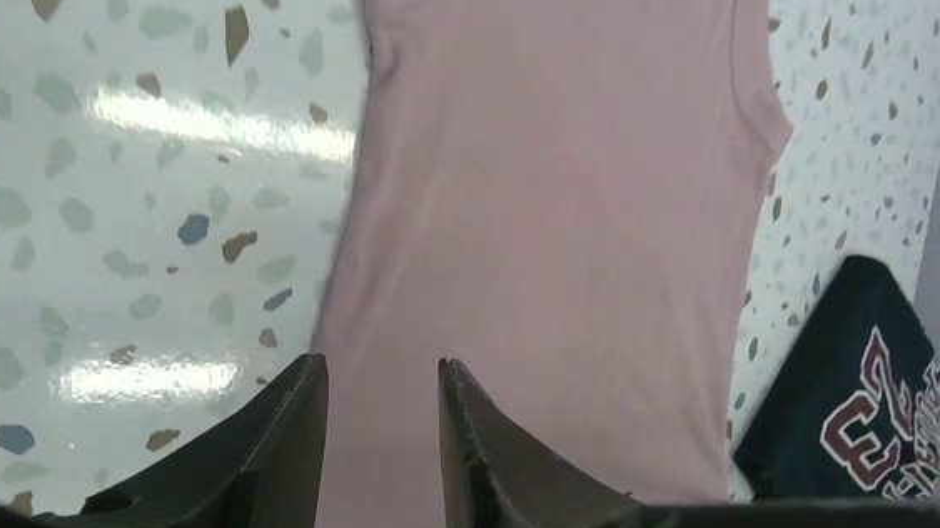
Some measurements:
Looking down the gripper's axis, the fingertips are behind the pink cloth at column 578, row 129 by 253 millimetres.
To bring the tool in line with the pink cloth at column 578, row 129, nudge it right.
